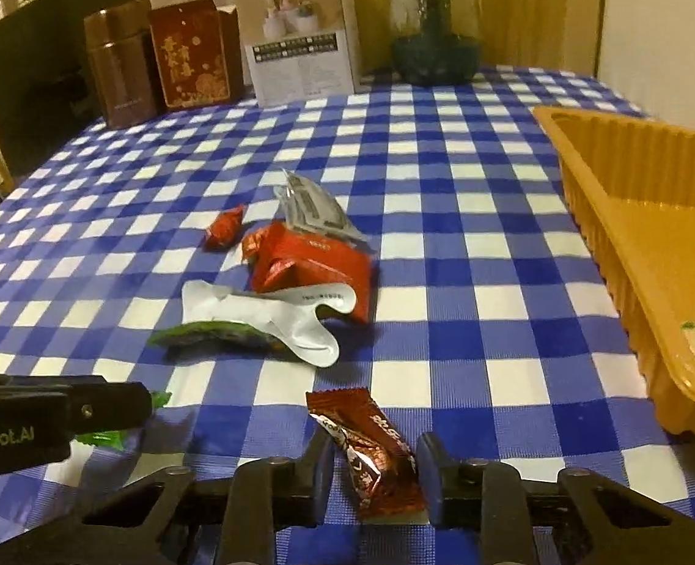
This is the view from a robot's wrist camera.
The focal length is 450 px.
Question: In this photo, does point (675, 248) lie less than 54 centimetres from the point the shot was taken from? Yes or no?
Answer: yes

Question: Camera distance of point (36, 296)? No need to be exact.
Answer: Point (36, 296) sits about 31 centimetres away.

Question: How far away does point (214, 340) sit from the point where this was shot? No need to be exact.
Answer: Around 25 centimetres.

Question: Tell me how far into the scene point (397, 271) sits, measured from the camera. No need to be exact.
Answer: It's about 28 centimetres away.

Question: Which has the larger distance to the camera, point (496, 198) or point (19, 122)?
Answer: The farther one is point (19, 122).

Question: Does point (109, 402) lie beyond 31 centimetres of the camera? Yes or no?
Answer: no

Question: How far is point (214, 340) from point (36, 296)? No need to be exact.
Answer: About 19 centimetres.

